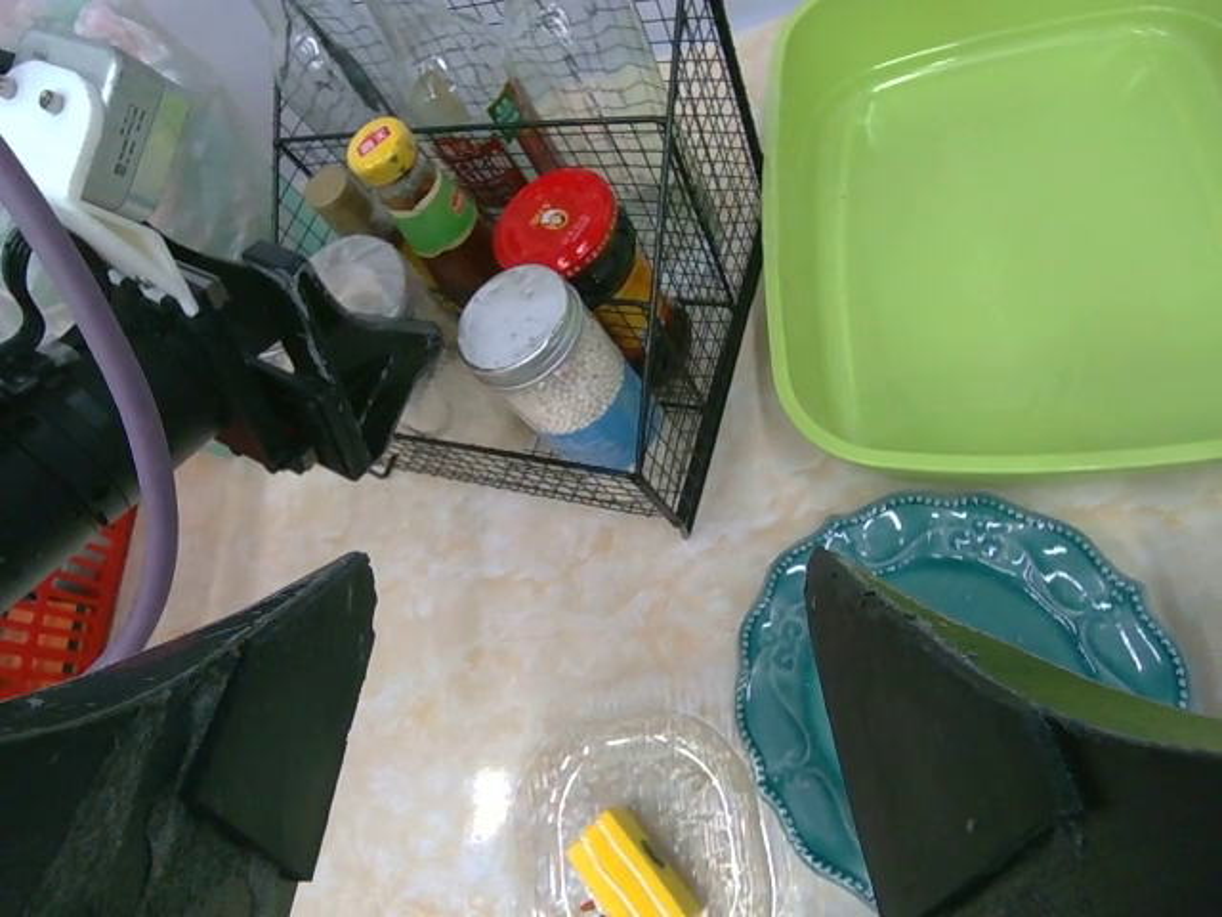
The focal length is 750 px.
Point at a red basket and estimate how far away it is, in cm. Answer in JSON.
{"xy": [52, 635], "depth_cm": 56.2}
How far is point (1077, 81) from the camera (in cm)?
48.0
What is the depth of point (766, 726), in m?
0.384
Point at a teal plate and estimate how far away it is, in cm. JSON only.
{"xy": [1007, 572], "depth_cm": 37.6}
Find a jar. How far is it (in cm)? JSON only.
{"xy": [531, 342], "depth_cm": 31.7}
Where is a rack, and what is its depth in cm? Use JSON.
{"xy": [680, 167], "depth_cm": 35.8}
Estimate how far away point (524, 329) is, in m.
0.322
